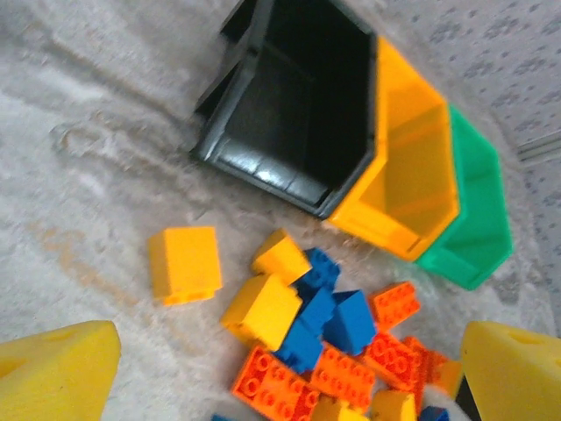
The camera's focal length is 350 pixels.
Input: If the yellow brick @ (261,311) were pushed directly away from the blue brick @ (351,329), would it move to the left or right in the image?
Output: left
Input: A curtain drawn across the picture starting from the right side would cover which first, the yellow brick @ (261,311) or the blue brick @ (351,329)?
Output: the blue brick
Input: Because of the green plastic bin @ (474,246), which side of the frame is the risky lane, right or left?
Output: right
